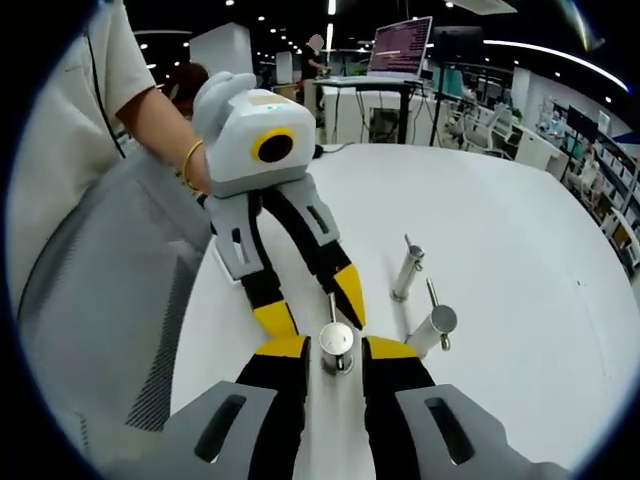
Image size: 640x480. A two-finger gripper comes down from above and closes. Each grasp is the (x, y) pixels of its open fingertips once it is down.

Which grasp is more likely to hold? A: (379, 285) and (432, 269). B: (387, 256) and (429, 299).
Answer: A

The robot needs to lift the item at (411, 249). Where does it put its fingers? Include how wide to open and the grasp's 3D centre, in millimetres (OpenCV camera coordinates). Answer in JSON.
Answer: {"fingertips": [[380, 283], [428, 265]], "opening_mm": 51, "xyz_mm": [65, 26, 174]}

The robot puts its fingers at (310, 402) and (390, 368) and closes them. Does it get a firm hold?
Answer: No

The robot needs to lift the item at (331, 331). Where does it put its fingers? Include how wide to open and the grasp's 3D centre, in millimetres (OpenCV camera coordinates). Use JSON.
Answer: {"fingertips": [[307, 353], [364, 352]], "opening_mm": 38, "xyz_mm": [4, 72, 127]}

